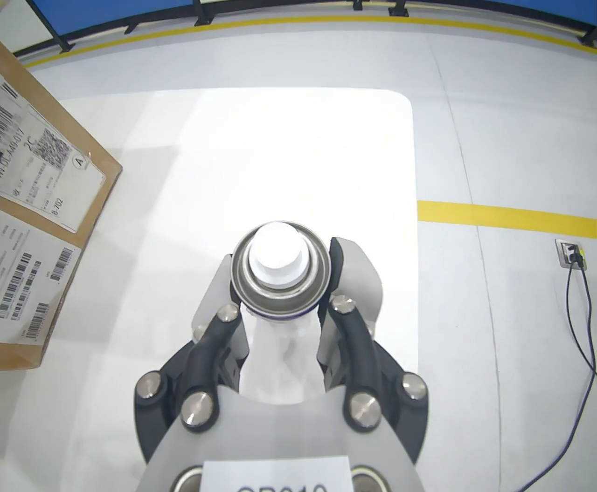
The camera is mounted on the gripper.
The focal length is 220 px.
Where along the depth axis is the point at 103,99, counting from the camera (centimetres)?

32.2 cm.

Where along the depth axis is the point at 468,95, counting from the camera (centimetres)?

108.1 cm.

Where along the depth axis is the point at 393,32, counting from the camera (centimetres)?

135.9 cm.

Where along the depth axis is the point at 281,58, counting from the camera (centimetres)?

136.6 cm.

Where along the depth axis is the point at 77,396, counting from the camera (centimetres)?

18.4 cm.

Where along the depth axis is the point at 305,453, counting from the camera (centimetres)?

5.2 cm.

